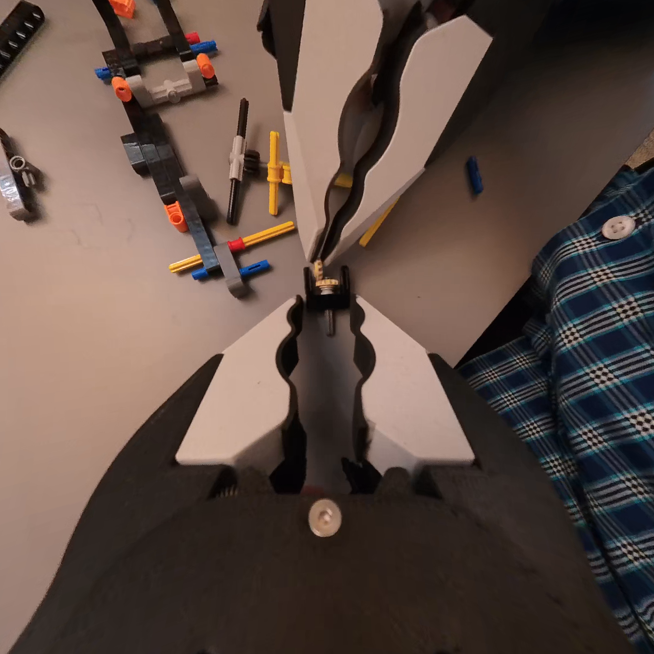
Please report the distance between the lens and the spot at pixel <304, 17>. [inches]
3.4 inches
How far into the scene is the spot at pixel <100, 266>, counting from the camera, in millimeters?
149 millimeters
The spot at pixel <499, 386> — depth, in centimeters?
18.4 centimeters
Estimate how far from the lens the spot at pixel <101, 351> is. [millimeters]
143 millimeters
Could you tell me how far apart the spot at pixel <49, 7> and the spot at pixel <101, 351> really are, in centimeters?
21.9 centimeters
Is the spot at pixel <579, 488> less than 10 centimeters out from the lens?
no
